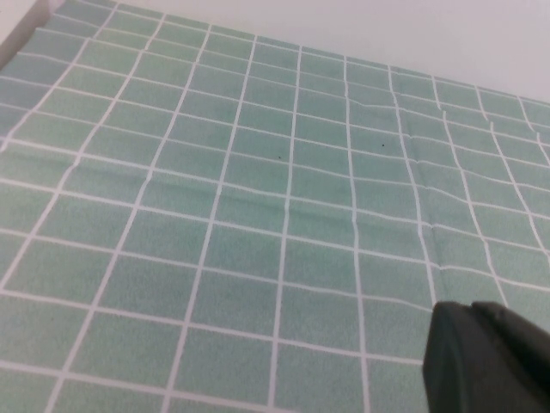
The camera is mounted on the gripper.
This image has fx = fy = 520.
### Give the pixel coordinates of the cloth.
[421, 198]

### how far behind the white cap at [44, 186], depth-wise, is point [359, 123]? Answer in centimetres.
I can't see the white cap here.

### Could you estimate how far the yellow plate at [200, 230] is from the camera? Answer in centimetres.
There isn't a yellow plate in this view.

